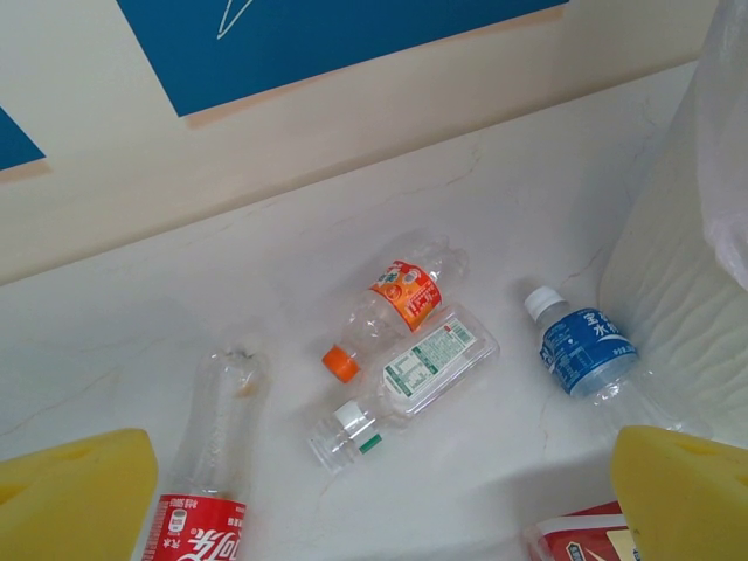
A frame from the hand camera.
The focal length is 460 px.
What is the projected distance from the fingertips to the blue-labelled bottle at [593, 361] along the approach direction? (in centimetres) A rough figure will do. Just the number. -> 21
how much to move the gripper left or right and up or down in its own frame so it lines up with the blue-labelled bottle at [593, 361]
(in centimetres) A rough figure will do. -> right: 16, down: 13
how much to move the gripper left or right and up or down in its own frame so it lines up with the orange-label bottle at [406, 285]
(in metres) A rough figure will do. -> right: 0.02, down: 0.10
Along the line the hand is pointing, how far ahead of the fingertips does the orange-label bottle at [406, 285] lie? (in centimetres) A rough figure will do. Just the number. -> 28
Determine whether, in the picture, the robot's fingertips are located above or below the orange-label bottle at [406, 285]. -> below
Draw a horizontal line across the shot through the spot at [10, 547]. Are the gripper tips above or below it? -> above
